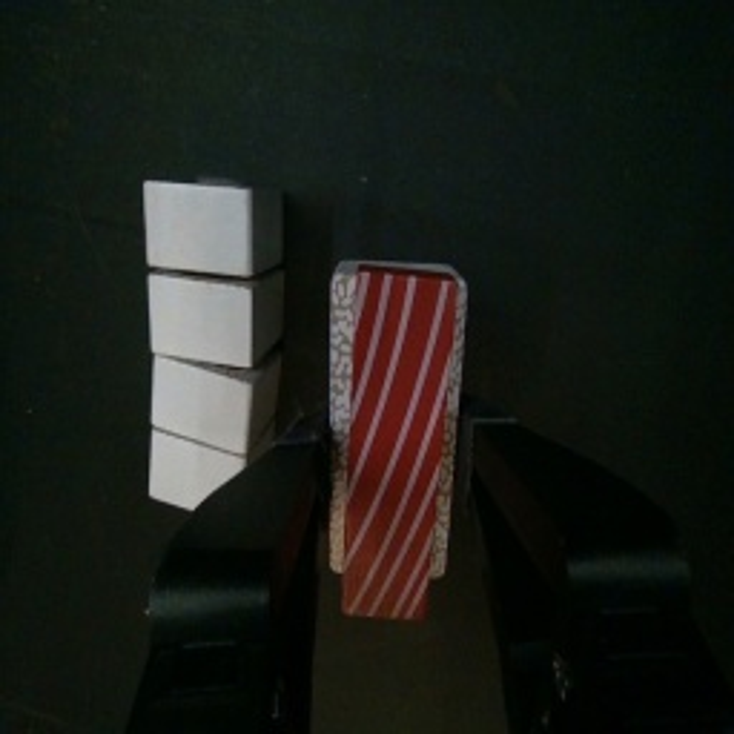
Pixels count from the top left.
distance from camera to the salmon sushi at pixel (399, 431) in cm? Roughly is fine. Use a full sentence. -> The salmon sushi at pixel (399, 431) lies at roughly 12 centimetres from the camera.
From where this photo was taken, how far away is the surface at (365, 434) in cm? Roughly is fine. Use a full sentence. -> The distance between the lens and the surface at (365, 434) is 12 centimetres.
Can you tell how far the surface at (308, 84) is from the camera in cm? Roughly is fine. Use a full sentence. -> From the lens, the surface at (308, 84) is about 16 centimetres away.
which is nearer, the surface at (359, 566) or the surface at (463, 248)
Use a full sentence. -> From the camera's viewpoint, the closer of the surface at (359, 566) and the surface at (463, 248) is the surface at (359, 566).
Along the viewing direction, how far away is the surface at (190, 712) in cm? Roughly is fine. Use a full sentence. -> In this image, the depth of the surface at (190, 712) is roughly 7 centimetres.
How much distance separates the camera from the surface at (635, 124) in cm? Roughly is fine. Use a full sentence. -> The photo places the surface at (635, 124) at a depth of 14 centimetres.
